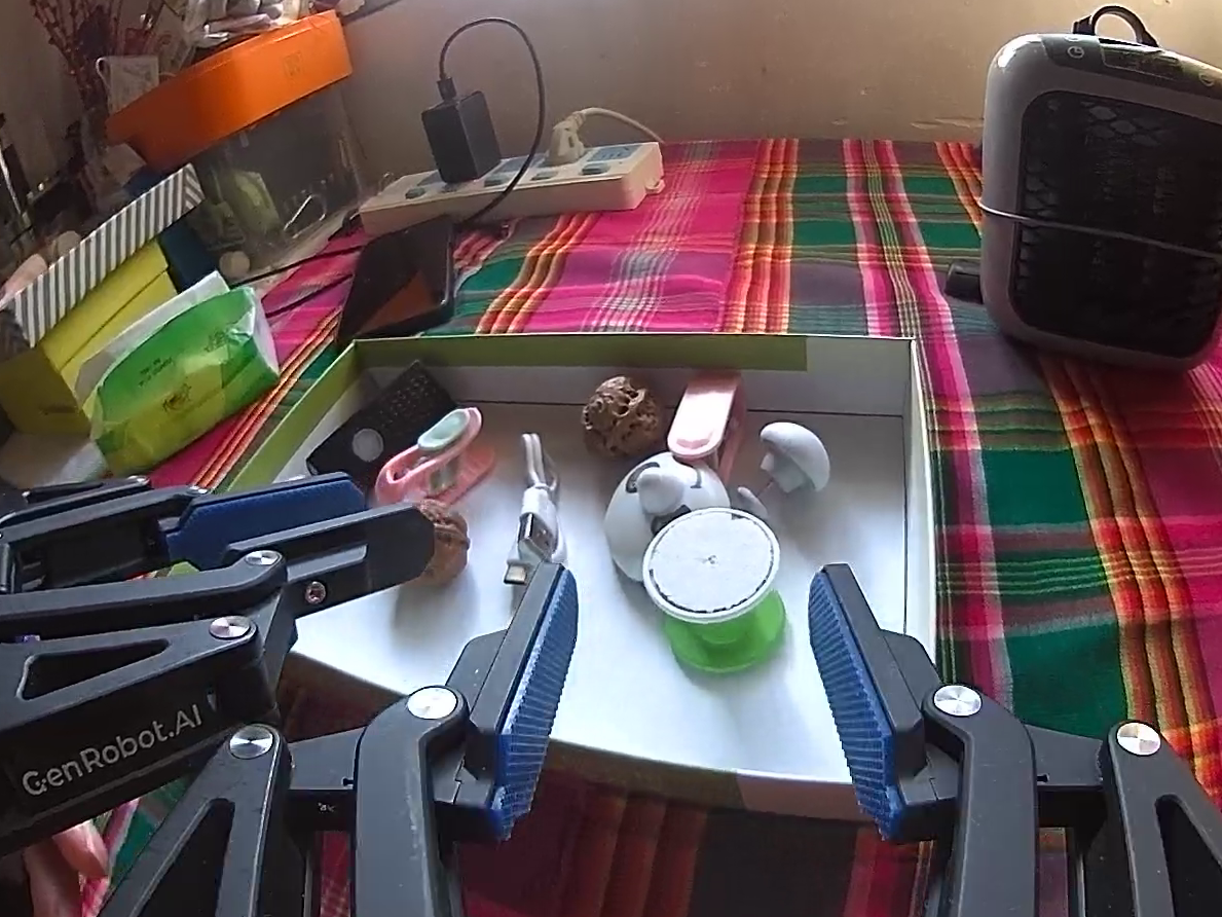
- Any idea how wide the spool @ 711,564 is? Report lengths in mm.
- About 30 millimetres.
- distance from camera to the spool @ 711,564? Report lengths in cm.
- About 15.2 centimetres.
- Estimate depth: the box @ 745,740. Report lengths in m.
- About 0.146 metres.
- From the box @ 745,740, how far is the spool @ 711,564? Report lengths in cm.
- About 4.7 centimetres.
